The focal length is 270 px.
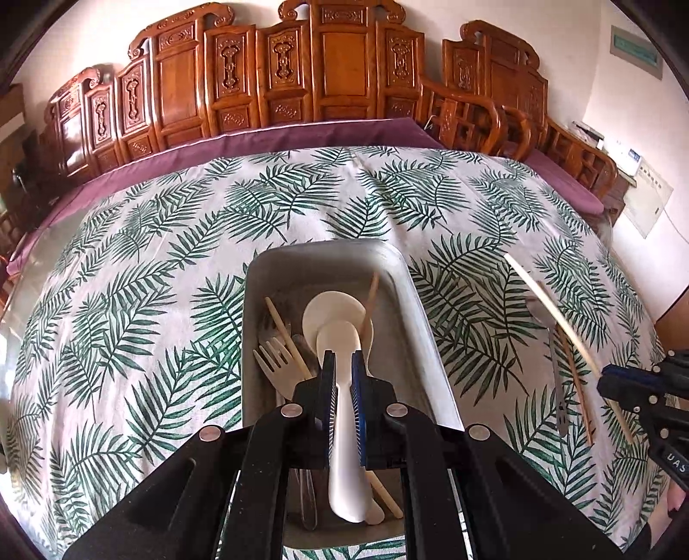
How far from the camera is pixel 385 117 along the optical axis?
0.947 metres

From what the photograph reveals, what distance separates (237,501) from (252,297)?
0.518ft

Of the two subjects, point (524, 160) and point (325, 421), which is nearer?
point (325, 421)

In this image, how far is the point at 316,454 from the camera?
69mm

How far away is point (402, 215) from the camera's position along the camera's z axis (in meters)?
0.328

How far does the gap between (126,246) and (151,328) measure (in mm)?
178

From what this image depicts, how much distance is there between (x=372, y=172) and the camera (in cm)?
39.8

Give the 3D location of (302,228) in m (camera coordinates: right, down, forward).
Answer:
(-0.050, -0.077, 0.306)

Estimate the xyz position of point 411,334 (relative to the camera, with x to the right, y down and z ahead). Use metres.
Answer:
(0.053, 0.033, 0.203)

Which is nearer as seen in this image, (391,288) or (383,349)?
(383,349)

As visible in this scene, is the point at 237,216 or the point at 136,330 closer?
the point at 136,330

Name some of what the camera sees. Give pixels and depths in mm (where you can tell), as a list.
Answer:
- grey metal tray (421,319): 175 mm
- white plastic spoon (342,388)

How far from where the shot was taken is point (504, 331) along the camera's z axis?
0.228m

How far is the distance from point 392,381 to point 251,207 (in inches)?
11.20

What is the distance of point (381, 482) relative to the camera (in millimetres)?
148

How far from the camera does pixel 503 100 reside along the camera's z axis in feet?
2.904

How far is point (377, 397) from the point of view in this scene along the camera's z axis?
3.63 inches

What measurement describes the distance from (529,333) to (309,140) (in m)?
0.818
